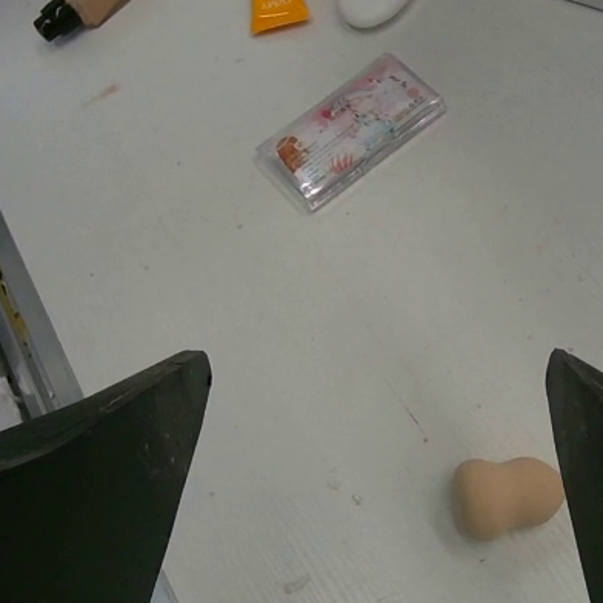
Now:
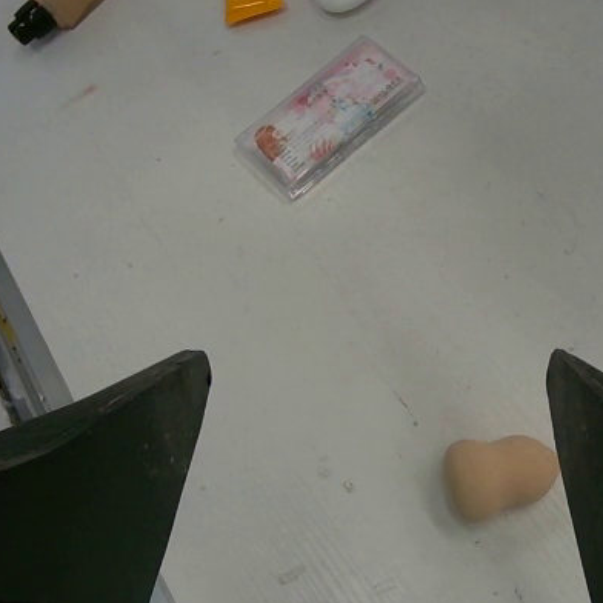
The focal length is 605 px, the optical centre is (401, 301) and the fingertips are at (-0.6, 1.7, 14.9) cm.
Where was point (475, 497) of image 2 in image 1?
[483, 516]
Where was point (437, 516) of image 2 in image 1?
[444, 532]
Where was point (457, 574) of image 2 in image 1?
[461, 591]
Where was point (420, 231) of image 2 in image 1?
[437, 250]
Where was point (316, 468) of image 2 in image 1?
[325, 479]
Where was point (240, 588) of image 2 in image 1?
[245, 595]
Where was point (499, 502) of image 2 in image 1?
[505, 522]
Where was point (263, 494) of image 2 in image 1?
[272, 503]
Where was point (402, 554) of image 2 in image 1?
[407, 569]
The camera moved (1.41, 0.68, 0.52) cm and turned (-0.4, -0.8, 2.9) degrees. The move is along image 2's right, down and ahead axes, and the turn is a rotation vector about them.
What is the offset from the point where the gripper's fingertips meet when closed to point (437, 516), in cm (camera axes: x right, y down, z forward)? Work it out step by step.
In image 1: (444, 532)
Lens distortion: small
With the camera's turn undone = (444, 532) rotated by (0.4, 0.8, -2.9) degrees = (464, 525)
Disparity in x = 464 - 437 = 27 px
Pixels from centre = 464 - 401 = 63 px
Depth = (focal length * move right - pixels from centre * move ahead) / disparity = (605 * 1.41 - 63 * 0.52) / 27 = (853.05 - 32.76) / 27 = 820.29 / 27 = 30.4 cm
Right of the camera = (x - centre x) * depth / focal length = (437 - 401) * 30.4 / 605 = 1.8 cm
Down from the camera = (y - centre y) * depth / focal length = (516 - 301) * 30.4 / 605 = 10.8 cm
Offset = (right, down, depth) - fingertips = (1.8, 10.8, 30.4) - (-0.6, 1.7, 14.9) = (2.4, 9.1, 15.5) cm
Would the fingertips close on that exact spot? no
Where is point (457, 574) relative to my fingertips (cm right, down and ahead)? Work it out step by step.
In image 1: (461, 591)
Lens distortion: small
With the camera's turn undone = (461, 591) rotated by (0.4, 0.8, -2.9) degrees = (484, 583)
Disparity in x = 484 - 457 = 27 px
Pixels from centre = 484 - 401 = 83 px
Depth = (focal length * move right - pixels from centre * move ahead) / disparity = (605 * 1.41 - 83 * 0.52) / 27 = (853.05 - 43.16) / 27 = 809.89 / 27 = 30.0 cm
Right of the camera ~ 2.8 cm
Down from the camera ~ 13.7 cm
Offset = (right, down, depth) - fingertips = (2.8, 13.7, 30.0) - (-0.6, 1.7, 14.9) = (3.4, 12.0, 15.1) cm
Would the fingertips close on that exact spot? no
